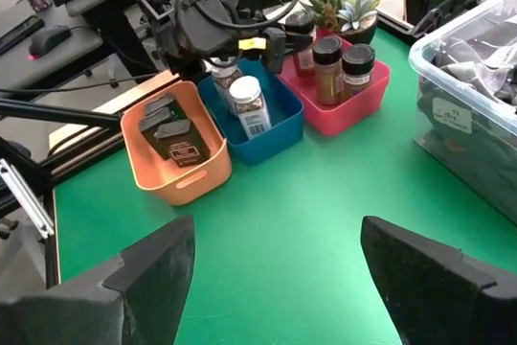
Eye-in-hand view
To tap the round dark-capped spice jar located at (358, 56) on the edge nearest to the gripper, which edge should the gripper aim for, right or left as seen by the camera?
left

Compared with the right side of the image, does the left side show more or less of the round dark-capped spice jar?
less

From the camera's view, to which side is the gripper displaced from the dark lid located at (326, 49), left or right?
left

